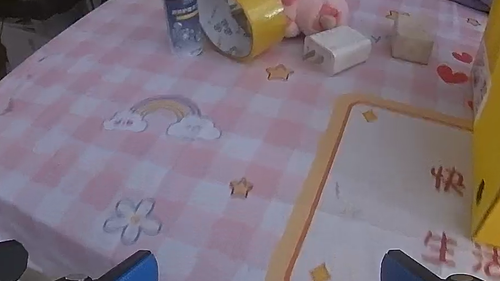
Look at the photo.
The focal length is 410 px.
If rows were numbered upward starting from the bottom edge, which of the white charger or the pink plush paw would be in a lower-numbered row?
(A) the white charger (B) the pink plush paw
A
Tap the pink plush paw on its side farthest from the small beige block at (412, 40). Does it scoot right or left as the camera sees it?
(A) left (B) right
B
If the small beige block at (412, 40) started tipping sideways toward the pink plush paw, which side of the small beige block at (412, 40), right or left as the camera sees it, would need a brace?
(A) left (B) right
A
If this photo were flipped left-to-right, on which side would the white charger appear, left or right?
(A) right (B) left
B
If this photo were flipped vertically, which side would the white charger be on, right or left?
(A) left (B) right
B
